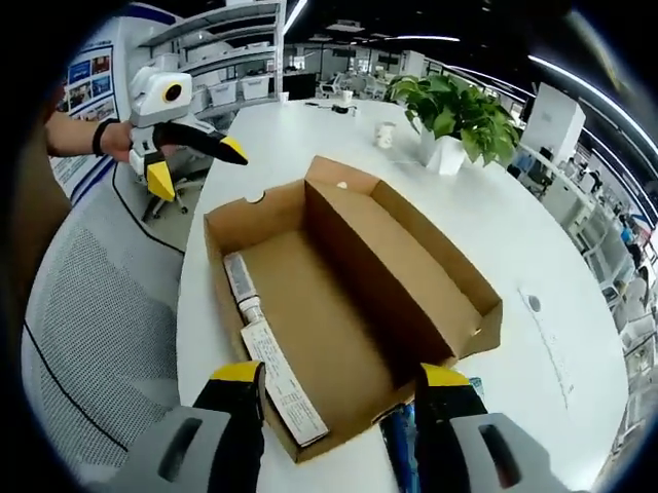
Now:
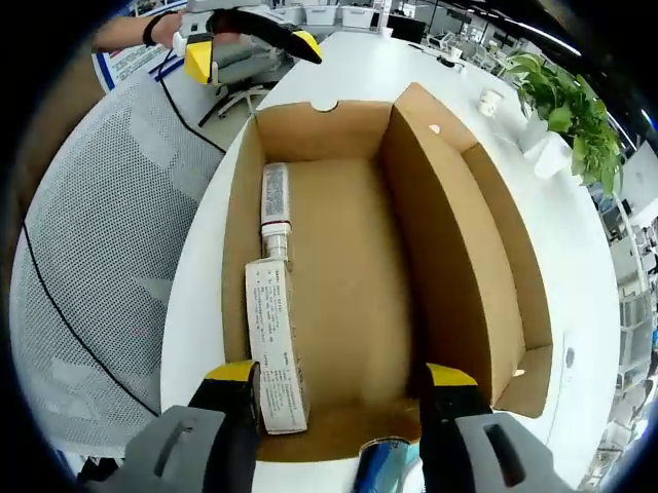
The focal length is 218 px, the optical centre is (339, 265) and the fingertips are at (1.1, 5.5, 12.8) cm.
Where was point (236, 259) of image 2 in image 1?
[233, 328]
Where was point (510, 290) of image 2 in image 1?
[446, 280]
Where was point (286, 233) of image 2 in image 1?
[258, 304]
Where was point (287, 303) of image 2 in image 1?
[279, 347]
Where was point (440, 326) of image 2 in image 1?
[395, 326]
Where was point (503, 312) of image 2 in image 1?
[443, 299]
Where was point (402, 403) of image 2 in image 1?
[393, 392]
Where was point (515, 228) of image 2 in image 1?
[431, 234]
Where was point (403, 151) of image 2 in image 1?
[322, 214]
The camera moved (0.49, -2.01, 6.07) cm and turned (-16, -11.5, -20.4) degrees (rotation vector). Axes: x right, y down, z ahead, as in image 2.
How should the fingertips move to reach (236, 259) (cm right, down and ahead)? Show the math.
Same point in image 1: (233, 328)
Lens distortion: too large to triangulate
Depth ≈ 13.5 cm
Right of the camera ≈ -6.9 cm
Down from the camera ≈ -0.4 cm
Offset = (right, down, depth) − fingertips = (-6.9, -0.4, 13.5) − (1.1, 5.5, 12.8) = (-8.0, -5.9, 0.7) cm
If I closed now, would that point be between the fingertips? no
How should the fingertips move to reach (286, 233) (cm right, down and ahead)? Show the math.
Same point in image 1: (258, 304)
Lens distortion: too large to triangulate
Depth ≈ 19.1 cm
Right of the camera ≈ -4.8 cm
Down from the camera ≈ -2.8 cm
Offset = (right, down, depth) − fingertips = (-4.8, -2.8, 19.1) − (1.1, 5.5, 12.8) = (-5.9, -8.3, 6.3) cm
If I closed now, would that point be between the fingertips? no
